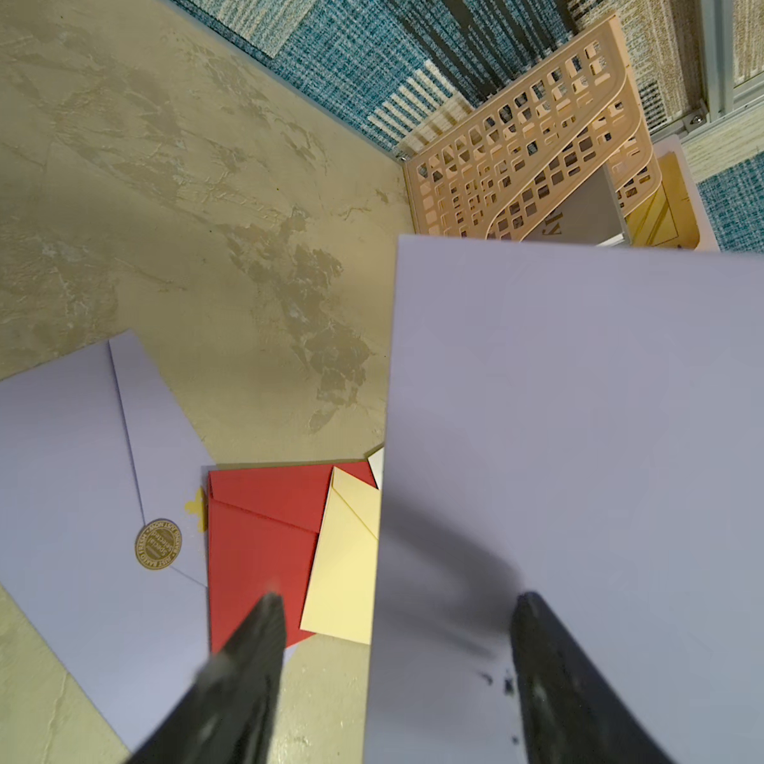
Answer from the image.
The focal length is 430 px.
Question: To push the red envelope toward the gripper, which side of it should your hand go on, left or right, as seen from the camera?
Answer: left

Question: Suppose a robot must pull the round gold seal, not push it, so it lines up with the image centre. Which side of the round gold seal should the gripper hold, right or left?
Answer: right

